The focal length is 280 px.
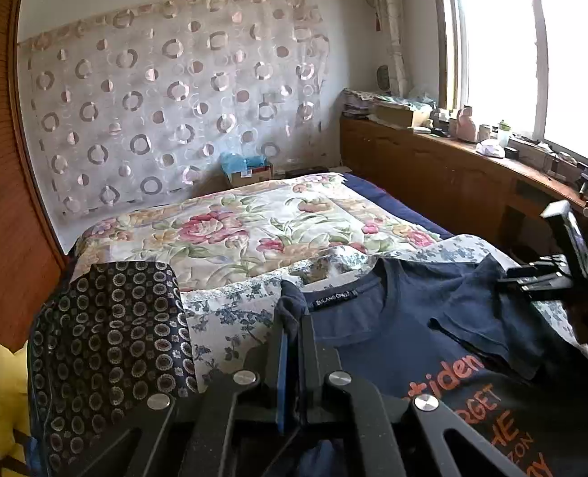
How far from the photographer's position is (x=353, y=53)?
1823mm

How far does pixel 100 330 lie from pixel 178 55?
1.819 metres

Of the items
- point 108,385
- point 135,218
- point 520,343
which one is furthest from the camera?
point 135,218

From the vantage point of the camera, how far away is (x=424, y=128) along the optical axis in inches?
61.32

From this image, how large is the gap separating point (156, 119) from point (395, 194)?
5.377ft

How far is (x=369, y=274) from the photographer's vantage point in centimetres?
36.6

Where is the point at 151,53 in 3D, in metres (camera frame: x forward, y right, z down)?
(1.301, -0.880, -1.182)

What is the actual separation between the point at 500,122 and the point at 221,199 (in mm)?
1673

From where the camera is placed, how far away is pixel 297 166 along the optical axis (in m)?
2.077

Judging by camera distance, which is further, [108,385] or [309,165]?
[309,165]

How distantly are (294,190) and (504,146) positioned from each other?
1.279 m

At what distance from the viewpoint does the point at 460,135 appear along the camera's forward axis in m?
1.448

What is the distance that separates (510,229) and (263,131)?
1.696 metres

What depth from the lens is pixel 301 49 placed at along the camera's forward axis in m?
1.676

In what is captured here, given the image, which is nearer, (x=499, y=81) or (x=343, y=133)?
(x=499, y=81)

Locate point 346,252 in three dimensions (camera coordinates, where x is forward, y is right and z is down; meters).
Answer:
(0.767, 0.144, 0.038)

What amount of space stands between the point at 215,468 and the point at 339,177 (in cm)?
148.4

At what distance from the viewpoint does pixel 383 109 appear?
1681 mm

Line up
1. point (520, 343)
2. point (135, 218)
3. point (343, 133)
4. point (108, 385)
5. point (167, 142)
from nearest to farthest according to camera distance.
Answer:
point (108, 385)
point (520, 343)
point (135, 218)
point (167, 142)
point (343, 133)

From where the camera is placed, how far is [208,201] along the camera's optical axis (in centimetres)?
125.4

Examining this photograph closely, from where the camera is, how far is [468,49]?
1.318 metres

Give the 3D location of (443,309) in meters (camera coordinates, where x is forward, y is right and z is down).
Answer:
(0.304, 0.186, 0.085)

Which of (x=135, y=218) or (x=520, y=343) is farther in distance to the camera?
(x=135, y=218)
